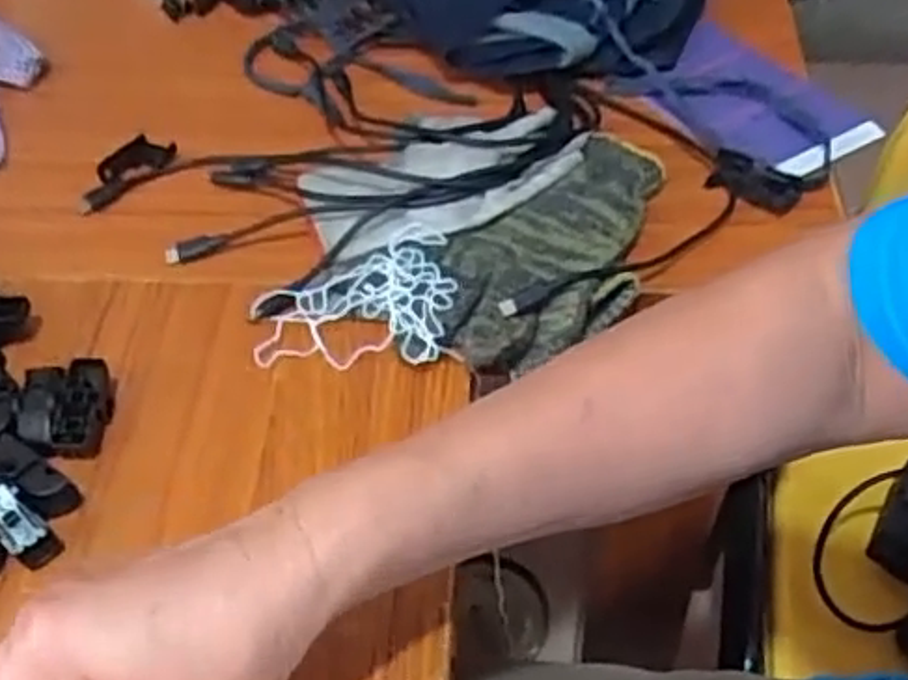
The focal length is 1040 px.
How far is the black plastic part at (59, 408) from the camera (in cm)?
47.0
